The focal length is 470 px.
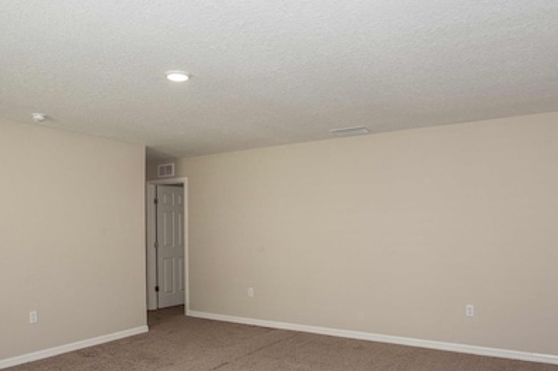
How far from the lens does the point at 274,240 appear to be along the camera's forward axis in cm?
618

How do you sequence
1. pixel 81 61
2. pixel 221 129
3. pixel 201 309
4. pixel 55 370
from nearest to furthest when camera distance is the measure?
pixel 81 61 → pixel 55 370 → pixel 221 129 → pixel 201 309

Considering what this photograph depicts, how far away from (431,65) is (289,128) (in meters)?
2.14

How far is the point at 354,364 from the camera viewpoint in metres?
4.35

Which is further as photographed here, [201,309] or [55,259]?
[201,309]

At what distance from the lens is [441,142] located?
5069mm

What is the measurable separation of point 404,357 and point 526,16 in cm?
330

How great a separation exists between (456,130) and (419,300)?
185 cm

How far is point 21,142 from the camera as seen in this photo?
4741 millimetres

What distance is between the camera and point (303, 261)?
5.91 metres

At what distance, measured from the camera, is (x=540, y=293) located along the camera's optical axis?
4.42m

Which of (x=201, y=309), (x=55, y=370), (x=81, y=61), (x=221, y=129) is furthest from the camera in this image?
(x=201, y=309)

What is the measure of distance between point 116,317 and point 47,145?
2133mm

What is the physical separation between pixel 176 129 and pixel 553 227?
3869 mm

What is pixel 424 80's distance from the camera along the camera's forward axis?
11.5ft

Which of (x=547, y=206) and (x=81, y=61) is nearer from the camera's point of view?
(x=81, y=61)

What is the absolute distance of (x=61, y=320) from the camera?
194 inches

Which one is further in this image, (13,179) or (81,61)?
(13,179)

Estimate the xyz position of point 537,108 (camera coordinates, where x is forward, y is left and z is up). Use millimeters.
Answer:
(4351, -2342, 685)

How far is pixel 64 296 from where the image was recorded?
497 cm

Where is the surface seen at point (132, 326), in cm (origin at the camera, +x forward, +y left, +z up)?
(570, 182, -175)

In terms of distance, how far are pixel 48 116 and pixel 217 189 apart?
267 cm

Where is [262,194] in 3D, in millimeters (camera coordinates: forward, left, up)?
(6320, 217, -139)
